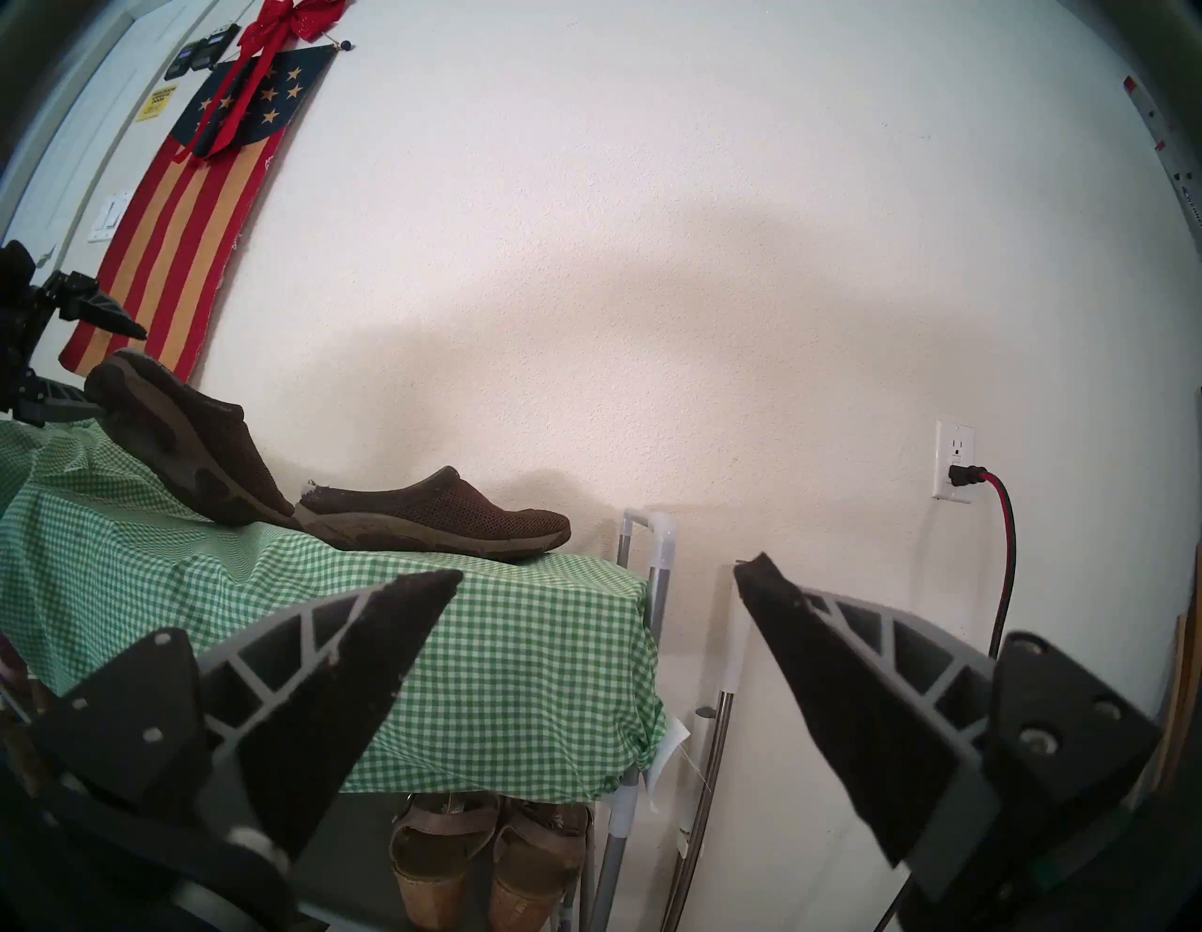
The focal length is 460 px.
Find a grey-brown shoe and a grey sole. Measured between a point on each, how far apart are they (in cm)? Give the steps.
Grey-brown shoe: pixel (440, 512), depth ≈ 40.1 cm
Grey sole: pixel (348, 529), depth ≈ 36.6 cm
Gap across the image ≈ 6.8 cm
Depth gap = 40.1 - 36.6 = 3.5 cm
Straight-line distance = √(gap across the image² + depth gap²) = √(6.8² + 3.5²) = 7.6 cm
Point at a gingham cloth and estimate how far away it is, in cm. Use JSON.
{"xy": [527, 697], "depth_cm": 24.8}
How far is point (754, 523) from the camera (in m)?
0.592
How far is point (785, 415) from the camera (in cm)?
61.1
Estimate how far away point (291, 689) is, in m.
0.061
